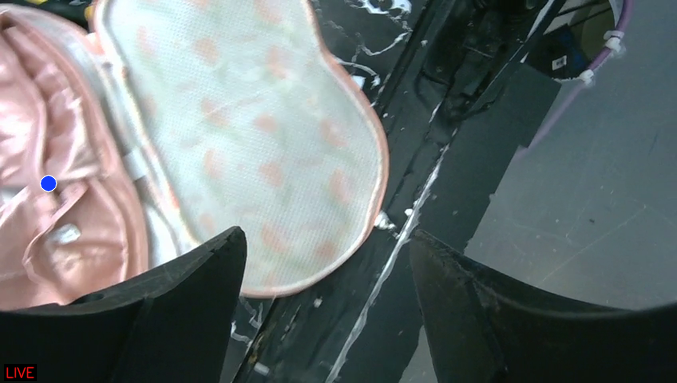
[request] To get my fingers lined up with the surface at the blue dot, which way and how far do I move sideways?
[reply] 8.5 inches to the left
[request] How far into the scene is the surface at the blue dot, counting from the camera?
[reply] 10.3 inches
